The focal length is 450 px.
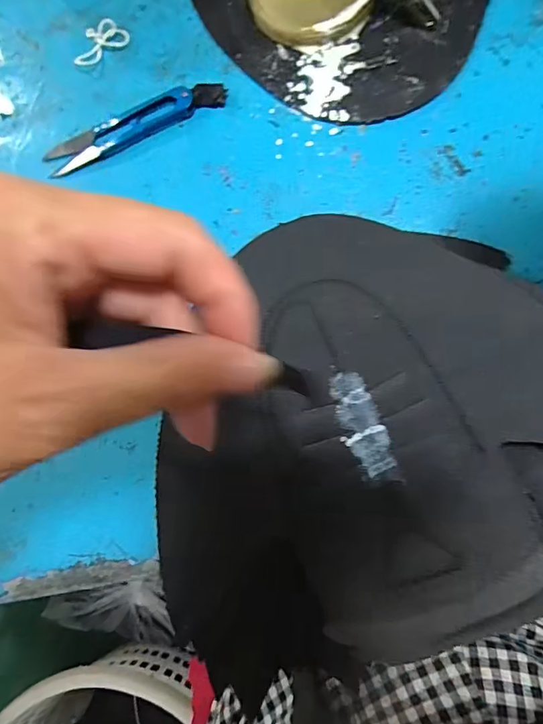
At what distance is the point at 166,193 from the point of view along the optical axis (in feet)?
0.955

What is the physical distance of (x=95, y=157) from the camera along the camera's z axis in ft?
0.978

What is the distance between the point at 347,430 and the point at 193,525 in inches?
3.01

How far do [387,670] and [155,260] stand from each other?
0.256 meters

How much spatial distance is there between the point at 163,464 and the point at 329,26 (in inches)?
10.87

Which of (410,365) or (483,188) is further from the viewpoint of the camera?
(483,188)

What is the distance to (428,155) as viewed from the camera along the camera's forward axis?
277mm

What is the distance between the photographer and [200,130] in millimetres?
294

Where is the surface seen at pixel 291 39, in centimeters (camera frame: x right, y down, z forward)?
(1.3, -20.7, 28.7)

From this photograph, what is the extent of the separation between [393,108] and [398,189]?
0.050 m

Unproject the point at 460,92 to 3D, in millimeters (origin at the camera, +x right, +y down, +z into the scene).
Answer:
(117, -167, 278)

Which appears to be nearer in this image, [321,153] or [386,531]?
[386,531]

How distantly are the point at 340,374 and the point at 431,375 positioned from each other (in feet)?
0.125

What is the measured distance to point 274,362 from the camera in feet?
0.413

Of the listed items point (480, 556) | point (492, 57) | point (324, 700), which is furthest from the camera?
point (492, 57)

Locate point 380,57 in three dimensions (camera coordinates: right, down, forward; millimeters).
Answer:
(69, -192, 283)

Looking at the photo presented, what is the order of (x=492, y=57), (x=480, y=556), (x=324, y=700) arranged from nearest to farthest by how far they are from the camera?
(x=480, y=556), (x=324, y=700), (x=492, y=57)

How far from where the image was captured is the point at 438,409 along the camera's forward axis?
0.185m

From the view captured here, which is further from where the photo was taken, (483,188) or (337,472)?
(483,188)

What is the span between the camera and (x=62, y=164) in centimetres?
30.1

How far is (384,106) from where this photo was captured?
27.7cm

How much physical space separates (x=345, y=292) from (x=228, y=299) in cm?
9.6

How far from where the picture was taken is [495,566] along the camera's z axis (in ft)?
0.558
